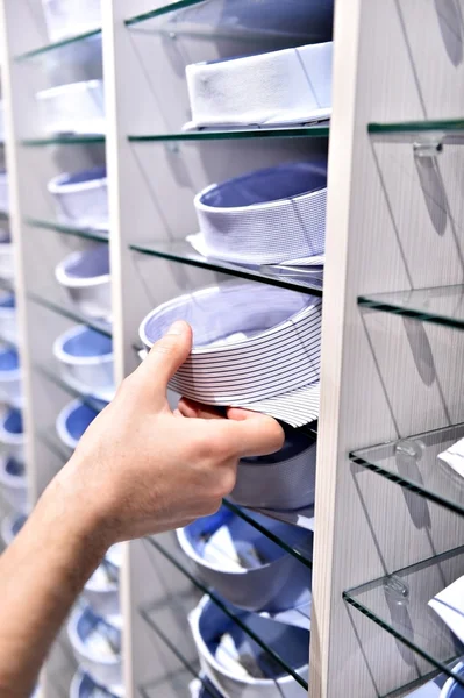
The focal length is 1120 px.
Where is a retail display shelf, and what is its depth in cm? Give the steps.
Location: (237, 134)
Opposite edges: (128, 139), (328, 129)
Size in pixels = √((328 − 128)² + (139 − 129)²) = 200 px
True size ≈ 21.0 cm
Depth = focal length × true size / size in pixels = 1120 × 21.0 / 200 = 117.6 cm
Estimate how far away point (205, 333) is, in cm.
142.6
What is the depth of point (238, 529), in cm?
153.4
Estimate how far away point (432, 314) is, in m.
1.055
